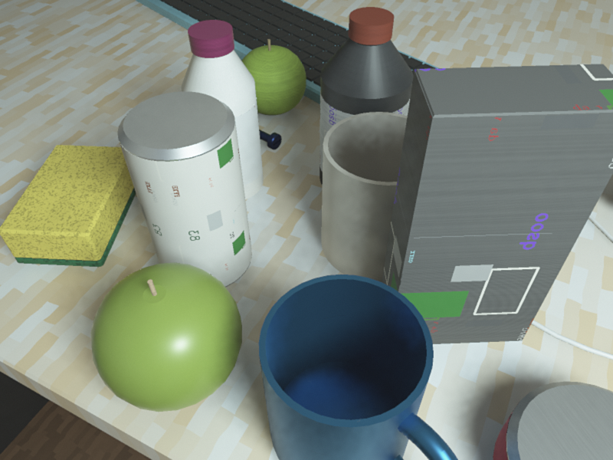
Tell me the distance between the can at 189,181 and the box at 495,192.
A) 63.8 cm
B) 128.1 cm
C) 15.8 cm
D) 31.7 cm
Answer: C)
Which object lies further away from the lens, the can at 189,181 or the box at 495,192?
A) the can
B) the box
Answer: A)
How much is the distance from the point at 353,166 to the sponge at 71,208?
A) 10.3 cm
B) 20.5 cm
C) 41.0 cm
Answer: B)
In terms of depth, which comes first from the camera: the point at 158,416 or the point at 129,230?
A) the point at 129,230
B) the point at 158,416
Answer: B)
